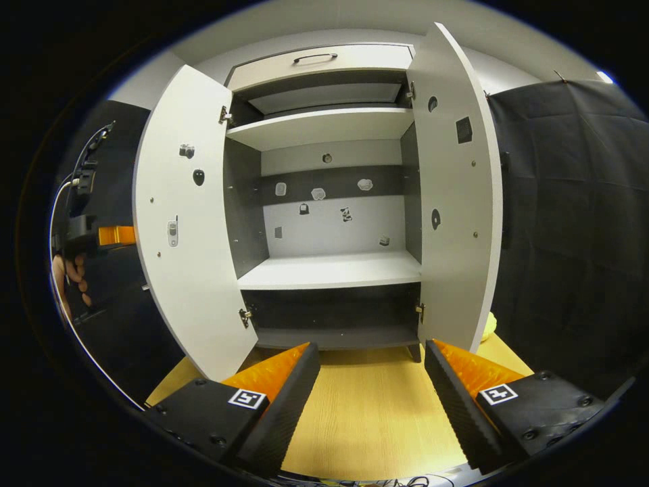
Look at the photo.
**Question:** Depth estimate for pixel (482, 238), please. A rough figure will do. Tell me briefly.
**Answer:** About 20 centimetres.

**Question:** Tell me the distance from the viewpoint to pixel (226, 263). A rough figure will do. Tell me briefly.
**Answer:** About 51 centimetres from the camera.

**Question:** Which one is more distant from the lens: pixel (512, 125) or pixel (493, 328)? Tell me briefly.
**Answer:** Pixel (512, 125), by depth.

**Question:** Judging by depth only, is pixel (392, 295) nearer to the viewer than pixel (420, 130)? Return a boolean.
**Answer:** False

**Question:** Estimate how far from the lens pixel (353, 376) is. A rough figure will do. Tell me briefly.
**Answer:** Roughly 53 centimetres from the viewpoint.

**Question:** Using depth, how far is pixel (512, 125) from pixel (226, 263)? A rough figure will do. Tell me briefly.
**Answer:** It's about 140 centimetres.

